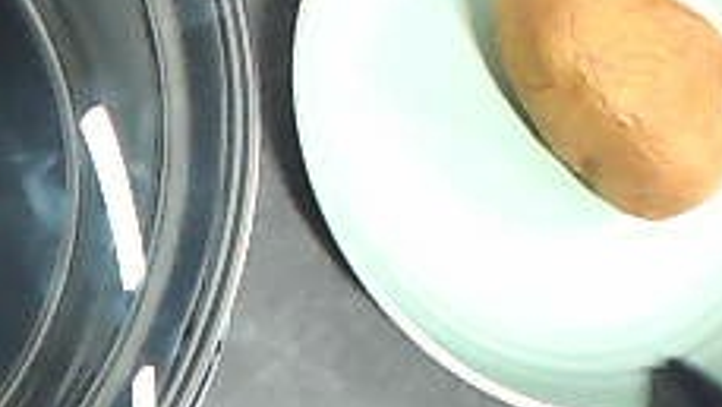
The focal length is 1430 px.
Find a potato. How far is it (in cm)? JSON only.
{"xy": [622, 77], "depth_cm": 43.3}
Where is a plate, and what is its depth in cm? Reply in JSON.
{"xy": [531, 285], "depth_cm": 45.8}
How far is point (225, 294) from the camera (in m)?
0.297
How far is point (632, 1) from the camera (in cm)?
44.1
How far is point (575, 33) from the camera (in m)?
0.436
